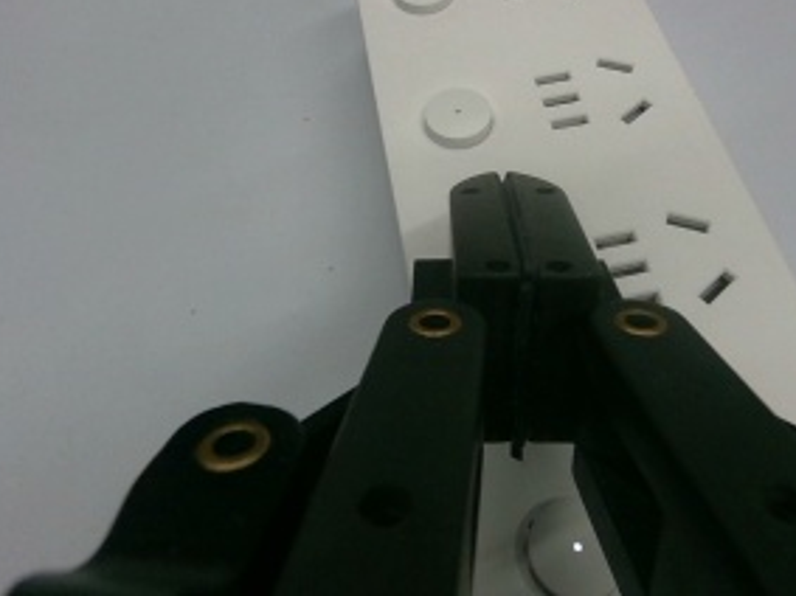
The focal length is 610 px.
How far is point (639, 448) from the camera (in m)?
0.064
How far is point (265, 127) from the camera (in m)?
0.170
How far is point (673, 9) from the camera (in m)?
0.190
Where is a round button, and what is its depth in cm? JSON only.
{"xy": [459, 113], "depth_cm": 12.7}
